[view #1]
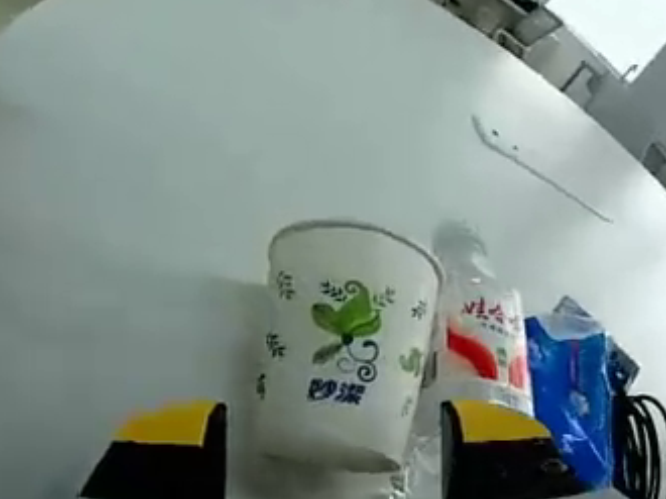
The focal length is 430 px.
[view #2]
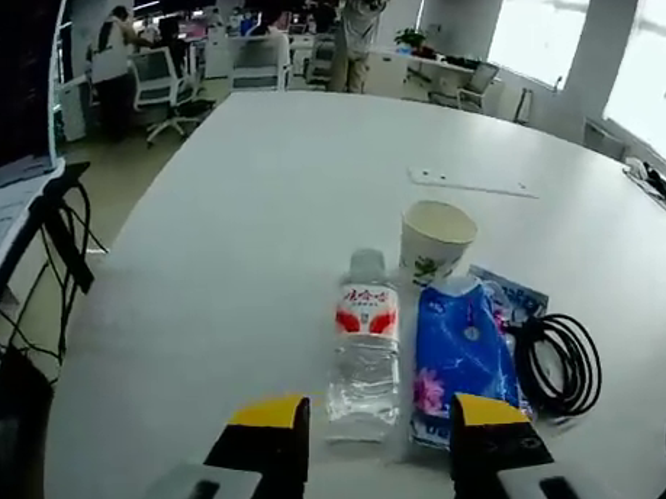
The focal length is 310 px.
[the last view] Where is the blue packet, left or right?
right
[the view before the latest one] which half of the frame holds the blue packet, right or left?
right
